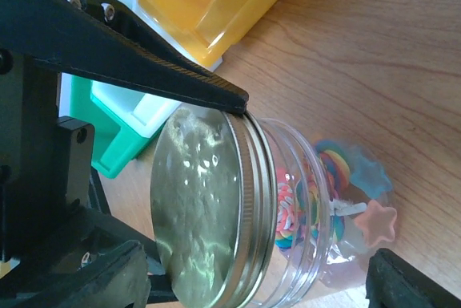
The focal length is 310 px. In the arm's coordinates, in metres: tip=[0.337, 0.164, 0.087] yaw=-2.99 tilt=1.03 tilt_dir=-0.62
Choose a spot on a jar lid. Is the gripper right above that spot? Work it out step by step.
Jar lid: at (214, 186)
Going straight down, the gripper lands at: (259, 263)
Gap right in the picture ≈ -0.013 m
Gap up in the picture ≈ 0.024 m
Picture right, in the arm's axes = (cos(yaw), sin(yaw)) = (cos(-2.99), sin(-2.99)) = (-0.989, -0.151)
Picture up, in the arm's axes = (-sin(yaw), cos(yaw)) = (0.151, -0.989)
Move = gap right * picture right + gap up * picture up = -0.013 * (-0.989, -0.151) + 0.024 * (0.151, -0.989) = (0.016, -0.022) m
Goal = tip + move = (0.337, 0.164) + (0.016, -0.022) = (0.353, 0.142) m
Distance to move = sqrt(0.016^2 + (-0.022)^2) = 0.027 m
Lined up (within 0.02 m)? 0.027 >= 0.02, so no
